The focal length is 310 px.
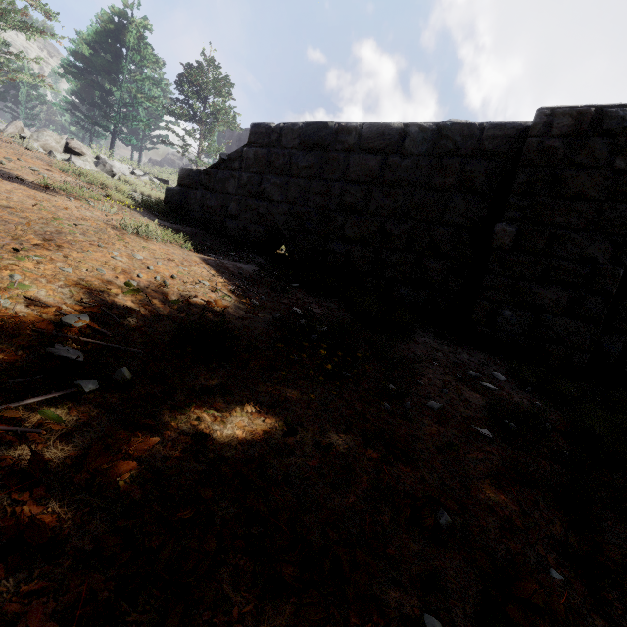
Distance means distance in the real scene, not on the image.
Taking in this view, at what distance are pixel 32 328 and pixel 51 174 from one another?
6041 millimetres

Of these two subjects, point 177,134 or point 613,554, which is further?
point 177,134

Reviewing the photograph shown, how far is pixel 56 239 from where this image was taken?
2.51 meters

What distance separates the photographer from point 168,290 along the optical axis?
2537 millimetres

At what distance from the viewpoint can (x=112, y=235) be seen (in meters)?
3.13

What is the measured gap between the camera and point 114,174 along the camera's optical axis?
10250mm

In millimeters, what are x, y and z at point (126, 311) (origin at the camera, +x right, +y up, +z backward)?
(-1154, 15, -1938)

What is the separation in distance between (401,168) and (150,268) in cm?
393

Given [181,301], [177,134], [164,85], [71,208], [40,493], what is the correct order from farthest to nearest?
[164,85] → [177,134] → [71,208] → [181,301] → [40,493]

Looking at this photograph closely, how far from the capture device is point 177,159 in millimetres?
60250

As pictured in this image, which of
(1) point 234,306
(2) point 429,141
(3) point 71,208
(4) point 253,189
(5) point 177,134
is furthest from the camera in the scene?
(5) point 177,134

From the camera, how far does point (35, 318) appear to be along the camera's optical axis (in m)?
1.45

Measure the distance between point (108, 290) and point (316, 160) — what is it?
4482 millimetres

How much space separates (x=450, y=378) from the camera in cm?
273

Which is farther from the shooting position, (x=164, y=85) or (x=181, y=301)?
(x=164, y=85)

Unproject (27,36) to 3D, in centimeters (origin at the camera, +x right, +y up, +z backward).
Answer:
(-1532, 1484, -1681)

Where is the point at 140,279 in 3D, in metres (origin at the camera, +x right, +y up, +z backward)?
(-1.36, 0.27, -2.46)

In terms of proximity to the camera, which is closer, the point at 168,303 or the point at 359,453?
the point at 359,453

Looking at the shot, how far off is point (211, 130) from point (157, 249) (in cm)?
1939

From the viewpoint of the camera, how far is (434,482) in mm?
1501

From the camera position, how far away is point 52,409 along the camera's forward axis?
3.71 ft

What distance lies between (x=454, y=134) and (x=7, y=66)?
75.3 feet

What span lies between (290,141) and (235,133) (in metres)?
28.3
